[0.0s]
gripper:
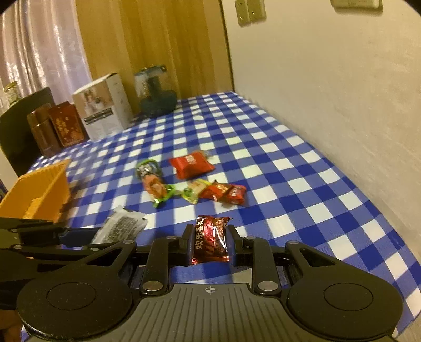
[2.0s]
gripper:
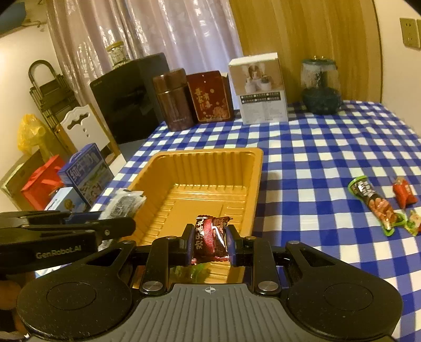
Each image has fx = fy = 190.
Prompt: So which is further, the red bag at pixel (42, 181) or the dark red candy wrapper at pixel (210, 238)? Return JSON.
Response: {"estimate": "red bag"}

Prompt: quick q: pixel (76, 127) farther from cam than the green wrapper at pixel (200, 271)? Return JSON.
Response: {"estimate": true}

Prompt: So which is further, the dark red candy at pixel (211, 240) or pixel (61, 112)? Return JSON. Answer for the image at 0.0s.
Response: {"estimate": "pixel (61, 112)"}

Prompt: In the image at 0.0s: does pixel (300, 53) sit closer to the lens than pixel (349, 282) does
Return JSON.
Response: {"estimate": false}

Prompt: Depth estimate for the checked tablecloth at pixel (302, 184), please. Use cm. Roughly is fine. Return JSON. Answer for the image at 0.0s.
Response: {"estimate_cm": 26}

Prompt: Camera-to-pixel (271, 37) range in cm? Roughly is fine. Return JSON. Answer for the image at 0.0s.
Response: {"estimate_cm": 33}

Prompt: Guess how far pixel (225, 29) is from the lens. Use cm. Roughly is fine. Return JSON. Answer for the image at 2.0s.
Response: {"estimate_cm": 109}

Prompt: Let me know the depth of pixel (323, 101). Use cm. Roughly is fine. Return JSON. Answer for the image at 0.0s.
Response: {"estimate_cm": 27}

